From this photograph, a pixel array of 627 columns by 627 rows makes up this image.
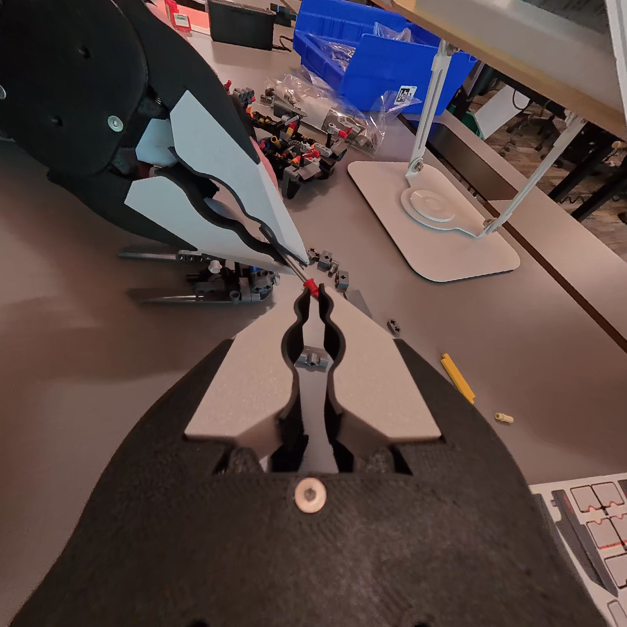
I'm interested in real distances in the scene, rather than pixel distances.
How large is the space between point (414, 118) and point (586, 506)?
0.641m

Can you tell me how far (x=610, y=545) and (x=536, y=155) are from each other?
401.1 centimetres

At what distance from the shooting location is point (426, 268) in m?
0.286

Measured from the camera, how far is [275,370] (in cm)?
8.1

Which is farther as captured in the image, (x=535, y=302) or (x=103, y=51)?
(x=535, y=302)

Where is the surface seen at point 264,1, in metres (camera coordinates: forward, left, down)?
(0.854, 0.158, -1.014)

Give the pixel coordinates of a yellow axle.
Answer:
(458, 378)

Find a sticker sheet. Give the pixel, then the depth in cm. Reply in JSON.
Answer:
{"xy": [593, 529], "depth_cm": 17.5}

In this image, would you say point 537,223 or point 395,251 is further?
point 537,223

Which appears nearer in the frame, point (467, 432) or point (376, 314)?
point (467, 432)

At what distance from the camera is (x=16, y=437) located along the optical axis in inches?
5.63

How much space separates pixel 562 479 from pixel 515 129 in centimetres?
426.9

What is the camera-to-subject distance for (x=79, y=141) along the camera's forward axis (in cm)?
11.9

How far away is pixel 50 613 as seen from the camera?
0.039 meters

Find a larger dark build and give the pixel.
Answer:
(298, 149)

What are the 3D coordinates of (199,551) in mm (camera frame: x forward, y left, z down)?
(43, 18, 38)

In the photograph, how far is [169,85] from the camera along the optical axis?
11.6 cm

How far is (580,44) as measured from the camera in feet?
0.548

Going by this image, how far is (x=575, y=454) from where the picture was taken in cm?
20.6

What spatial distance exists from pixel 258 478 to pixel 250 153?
0.459ft
